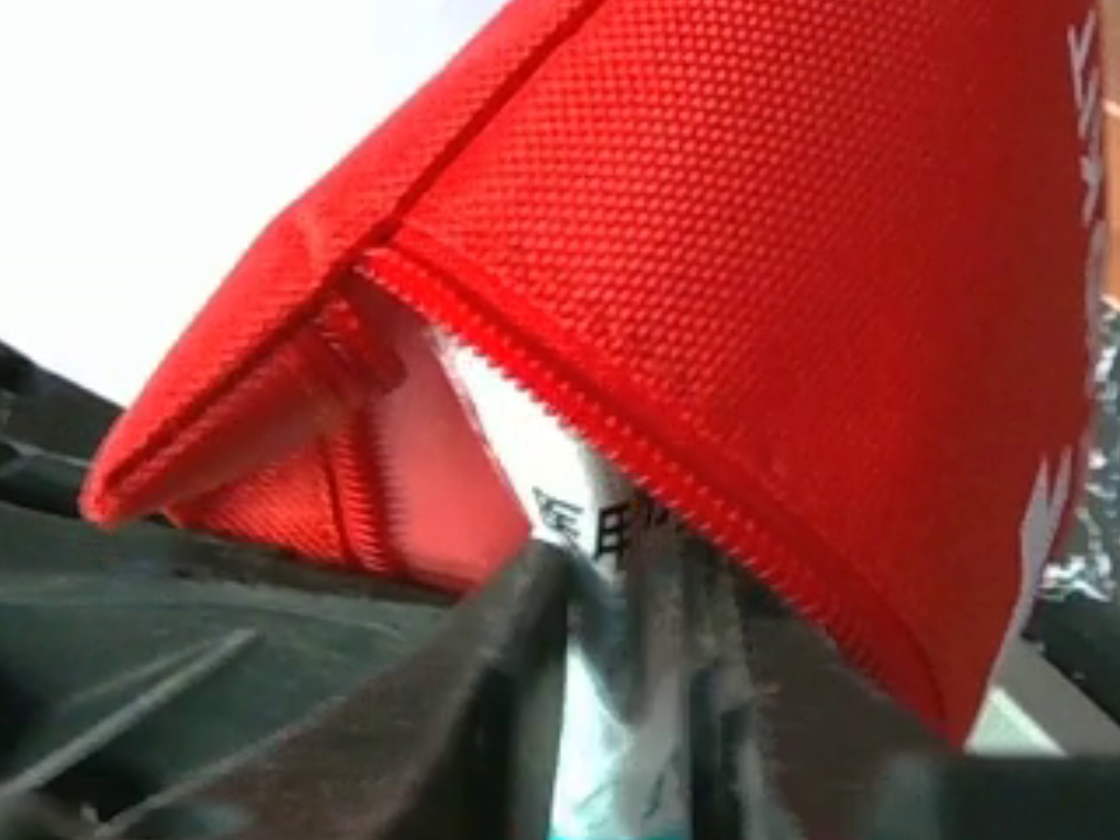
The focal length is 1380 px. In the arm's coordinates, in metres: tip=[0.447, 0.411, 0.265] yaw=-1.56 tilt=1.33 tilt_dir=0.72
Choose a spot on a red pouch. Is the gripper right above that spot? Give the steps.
Red pouch: at (747, 194)
Spot straight below the gripper: right of the picture
Error right in the picture ≈ 0.030 m (measured parallel to the ground, though from here the point appears left of the landing spot)
Error up in the picture ≈ 0.036 m
Picture right, in the arm's axes = (cos(yaw), sin(yaw)) = (cos(-1.56), sin(-1.56)) = (0.011, -1.000)
Picture up, in the arm's axes = (-sin(yaw), cos(yaw)) = (1.000, 0.011)
Move = error right × picture right + error up × picture up = 0.030 × (0.011, -1.000) + 0.036 × (1.000, 0.011) = (0.036, -0.030) m
Goal = tip + move = (0.447, 0.411) + (0.036, -0.030) = (0.483, 0.381) m
Distance to move = √(0.036² + (-0.030)²) = 0.047 m
Lined up (within 0.02 m)? 0.047 ≥ 0.02, so no
